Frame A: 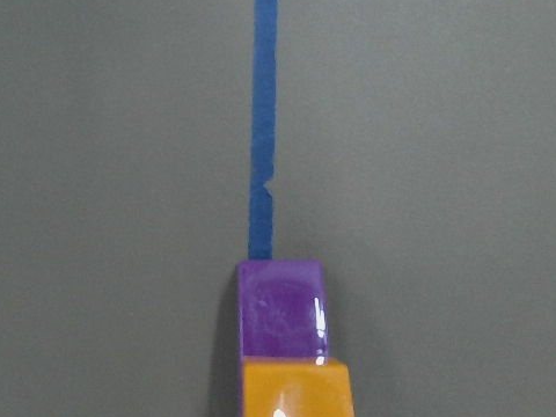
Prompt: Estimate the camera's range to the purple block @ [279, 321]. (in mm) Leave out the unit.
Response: 181

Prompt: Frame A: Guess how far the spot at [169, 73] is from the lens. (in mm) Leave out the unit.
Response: 222

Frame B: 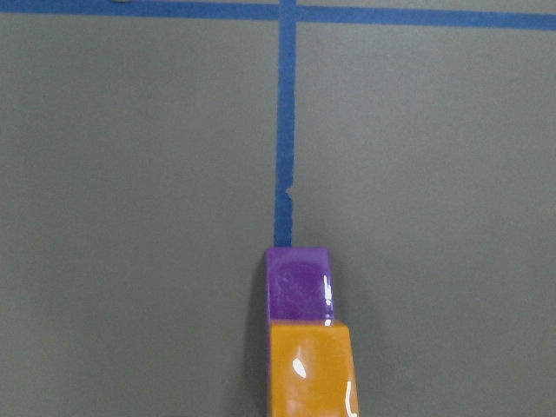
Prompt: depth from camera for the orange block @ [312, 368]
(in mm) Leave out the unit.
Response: 152

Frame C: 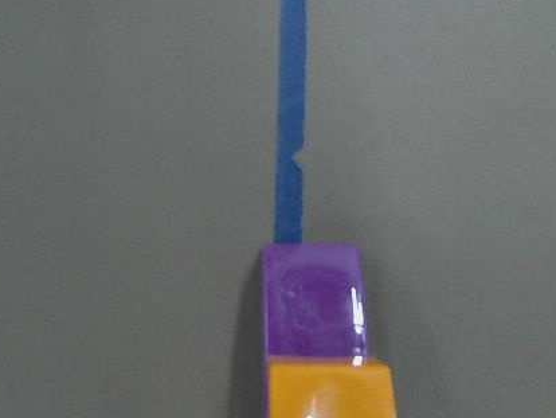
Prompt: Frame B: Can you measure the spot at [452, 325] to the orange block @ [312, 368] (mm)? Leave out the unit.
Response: 102

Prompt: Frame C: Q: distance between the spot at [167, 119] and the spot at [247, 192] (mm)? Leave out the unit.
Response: 39

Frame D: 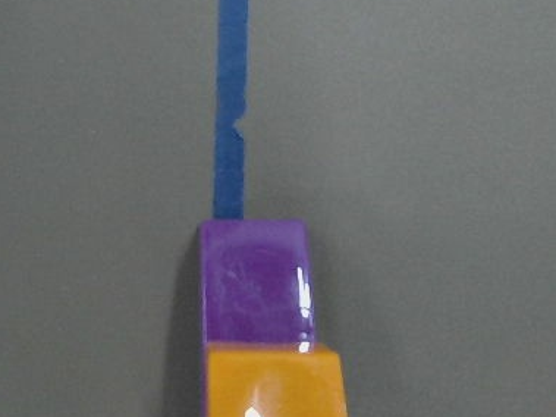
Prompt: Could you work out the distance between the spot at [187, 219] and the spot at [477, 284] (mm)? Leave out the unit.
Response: 95

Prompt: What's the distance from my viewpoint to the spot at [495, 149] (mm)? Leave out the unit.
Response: 227

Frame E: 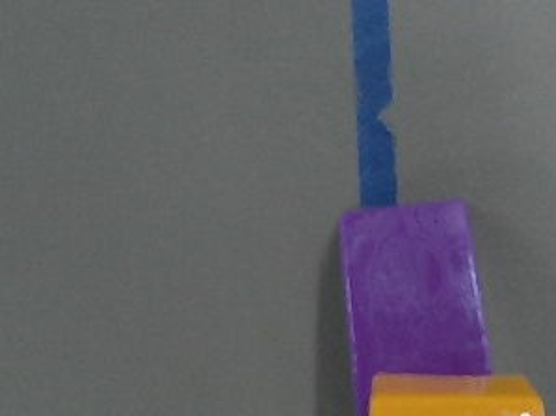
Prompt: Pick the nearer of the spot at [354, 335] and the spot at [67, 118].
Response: spot at [354, 335]

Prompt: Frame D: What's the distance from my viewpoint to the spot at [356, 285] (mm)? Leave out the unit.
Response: 221

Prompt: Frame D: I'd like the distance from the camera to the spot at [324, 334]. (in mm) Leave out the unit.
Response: 219

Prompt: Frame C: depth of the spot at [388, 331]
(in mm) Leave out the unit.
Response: 216

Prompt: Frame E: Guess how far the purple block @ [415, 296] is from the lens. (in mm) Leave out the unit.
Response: 200

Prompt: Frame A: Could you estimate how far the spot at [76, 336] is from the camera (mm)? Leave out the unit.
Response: 208

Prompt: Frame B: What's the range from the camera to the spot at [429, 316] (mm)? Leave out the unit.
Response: 215

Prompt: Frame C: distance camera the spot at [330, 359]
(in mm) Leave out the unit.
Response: 182

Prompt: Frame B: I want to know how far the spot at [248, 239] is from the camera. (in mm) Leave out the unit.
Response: 216

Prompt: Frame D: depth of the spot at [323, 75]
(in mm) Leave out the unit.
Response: 222

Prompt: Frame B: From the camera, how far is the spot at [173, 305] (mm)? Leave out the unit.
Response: 211

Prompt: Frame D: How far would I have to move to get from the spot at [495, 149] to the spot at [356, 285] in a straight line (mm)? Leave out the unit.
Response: 64

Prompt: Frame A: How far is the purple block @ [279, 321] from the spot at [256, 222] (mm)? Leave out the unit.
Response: 50

